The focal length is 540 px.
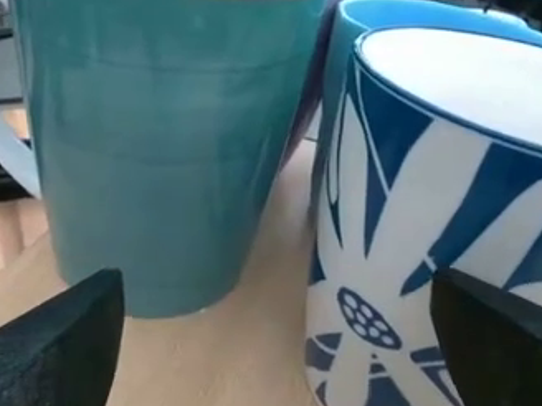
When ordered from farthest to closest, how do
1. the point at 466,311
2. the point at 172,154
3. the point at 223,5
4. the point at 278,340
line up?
the point at 278,340, the point at 172,154, the point at 223,5, the point at 466,311

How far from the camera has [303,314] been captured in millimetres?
202

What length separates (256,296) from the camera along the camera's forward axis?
0.674ft

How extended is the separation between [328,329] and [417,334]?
30mm

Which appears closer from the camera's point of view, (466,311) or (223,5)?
(466,311)

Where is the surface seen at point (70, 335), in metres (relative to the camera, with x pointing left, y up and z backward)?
(0.029, -0.019, -0.076)

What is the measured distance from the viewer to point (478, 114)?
111mm

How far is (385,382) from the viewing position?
0.452 feet

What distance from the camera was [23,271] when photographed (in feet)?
0.636

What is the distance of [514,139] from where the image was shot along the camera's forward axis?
0.098 meters

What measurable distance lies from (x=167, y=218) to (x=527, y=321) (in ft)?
0.363

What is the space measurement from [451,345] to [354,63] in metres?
0.064

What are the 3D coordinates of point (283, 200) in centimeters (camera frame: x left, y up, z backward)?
(-0.6, 0.1, -26.7)

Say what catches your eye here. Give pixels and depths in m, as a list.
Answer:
- flowered mug (519, 228): 0.103 m
- teal mug (157, 113): 0.146 m

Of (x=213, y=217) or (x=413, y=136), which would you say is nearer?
(x=413, y=136)

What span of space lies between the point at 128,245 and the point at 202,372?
4.8 centimetres

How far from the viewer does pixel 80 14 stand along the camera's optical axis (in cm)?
13.3

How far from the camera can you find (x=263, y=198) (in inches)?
7.47
